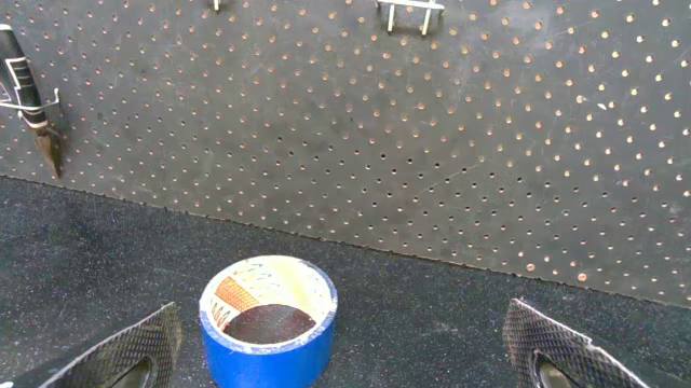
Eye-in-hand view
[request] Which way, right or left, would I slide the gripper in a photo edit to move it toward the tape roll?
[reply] left
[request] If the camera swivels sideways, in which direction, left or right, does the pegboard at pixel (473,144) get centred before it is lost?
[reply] right
